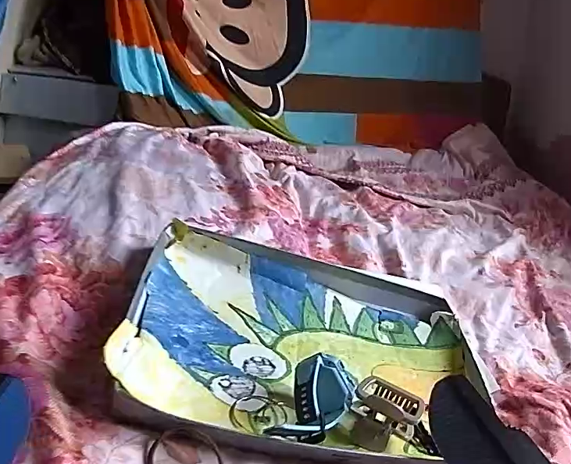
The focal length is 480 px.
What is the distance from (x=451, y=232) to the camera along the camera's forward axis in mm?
1091

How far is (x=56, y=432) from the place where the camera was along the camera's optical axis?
0.275 metres

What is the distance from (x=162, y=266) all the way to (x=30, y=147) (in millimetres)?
1128

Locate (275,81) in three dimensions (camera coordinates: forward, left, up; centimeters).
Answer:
(167.3, 2.9, 53.9)

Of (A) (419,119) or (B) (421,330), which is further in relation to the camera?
(A) (419,119)

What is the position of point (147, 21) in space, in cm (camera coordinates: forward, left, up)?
(130.2, 39.9, 63.5)

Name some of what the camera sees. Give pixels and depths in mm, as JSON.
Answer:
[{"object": "beige watch", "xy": [383, 405], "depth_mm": 364}, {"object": "blue watch", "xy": [319, 388], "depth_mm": 380}, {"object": "flowered quilt", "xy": [550, 261], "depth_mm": 1097}, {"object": "grey tray", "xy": [394, 287], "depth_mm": 574}, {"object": "striped monkey blanket", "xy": [301, 9], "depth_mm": 1617}]

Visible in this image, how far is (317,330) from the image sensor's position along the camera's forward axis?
1.641ft

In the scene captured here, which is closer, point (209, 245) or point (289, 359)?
point (289, 359)

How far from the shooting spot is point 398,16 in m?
1.687

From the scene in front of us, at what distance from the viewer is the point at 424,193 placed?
1.456 m

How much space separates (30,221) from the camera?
520mm

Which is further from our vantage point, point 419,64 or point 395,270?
point 419,64

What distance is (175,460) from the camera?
0.310m

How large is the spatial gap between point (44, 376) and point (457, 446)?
0.328 m

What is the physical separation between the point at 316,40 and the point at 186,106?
570 millimetres

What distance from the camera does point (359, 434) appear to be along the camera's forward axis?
1.226 feet

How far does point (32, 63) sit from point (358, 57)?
1.150 meters
